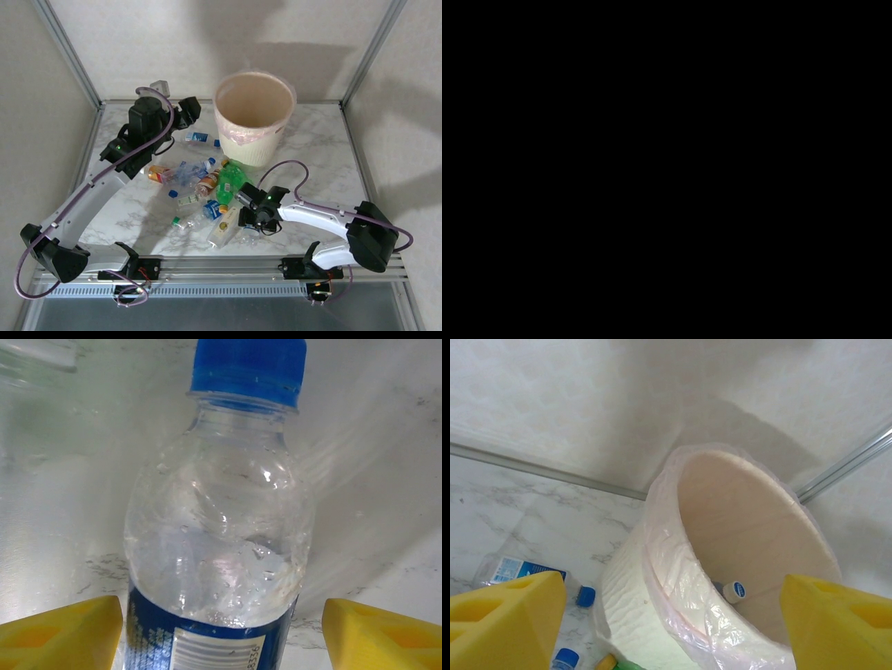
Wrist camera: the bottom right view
<question>How far forward must the end effector still travel before its fingertips draw even with the bin at (x=754, y=525) (centimeters)?</question>
<answer>The fingertips would draw even with the bin at (x=754, y=525) after a forward move of 30.9 cm.</answer>
<question>How far forward must the end effector still travel before its fingertips draw even with the small capped bottle at (x=733, y=590) (centimeters)?</question>
<answer>The fingertips would draw even with the small capped bottle at (x=733, y=590) after a forward move of 23.5 cm.</answer>
<question>Which vertical adjustment, up or down in the camera picture, aims the jaws straight at the small capped bottle at (x=733, y=590)?</question>
<answer>In this camera frame, the fingers aim at the small capped bottle at (x=733, y=590) once they move down.</answer>
<question>L/R offset to the small capped bottle at (x=733, y=590) from the tips (centimeters)?</question>
<answer>The lateral shift required before the jaws line up with the small capped bottle at (x=733, y=590) is 9.5 cm to the right.</answer>
